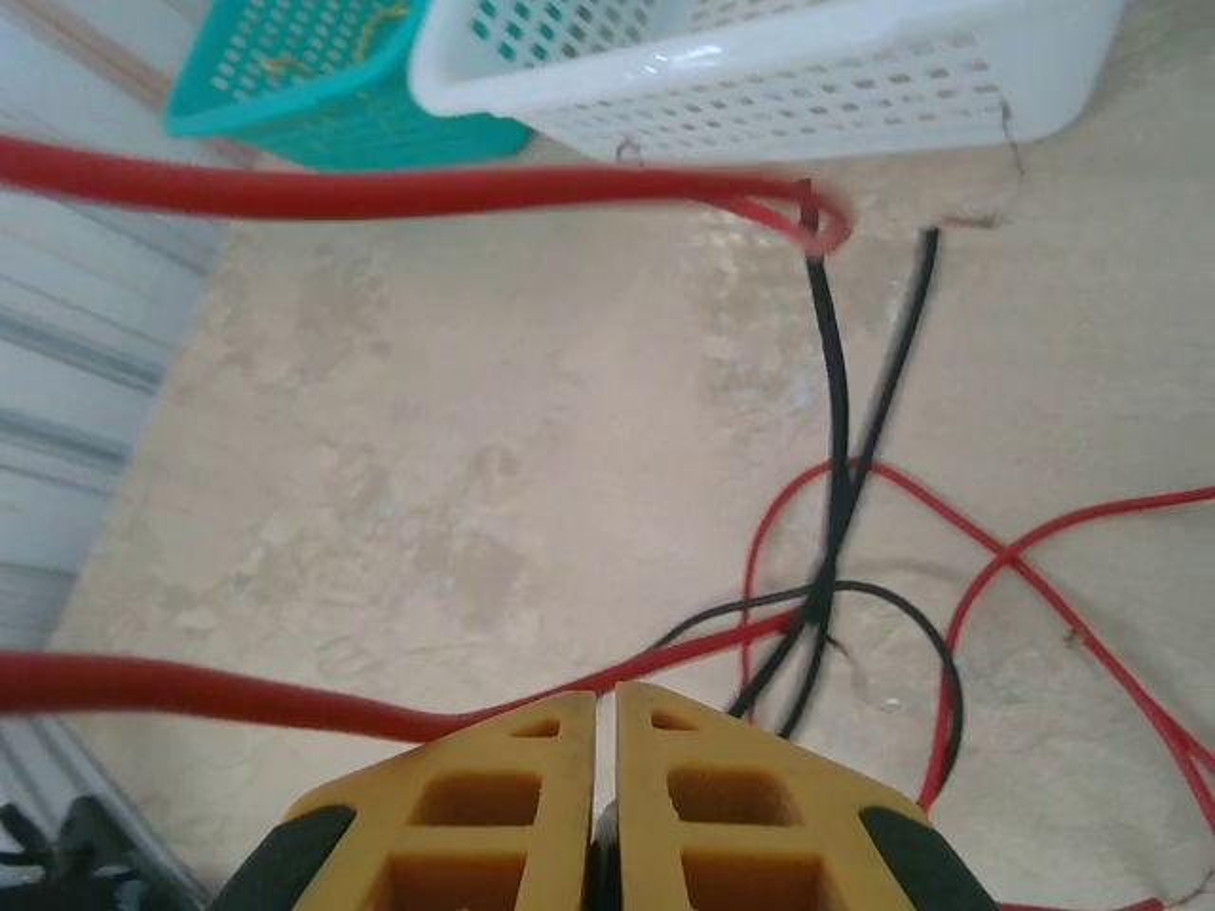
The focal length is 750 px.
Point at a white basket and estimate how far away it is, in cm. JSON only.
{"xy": [659, 80], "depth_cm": 22.3}
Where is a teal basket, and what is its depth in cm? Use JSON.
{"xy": [323, 118], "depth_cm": 38.6}
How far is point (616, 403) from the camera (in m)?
0.325
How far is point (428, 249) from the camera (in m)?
0.443
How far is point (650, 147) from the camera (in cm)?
30.9
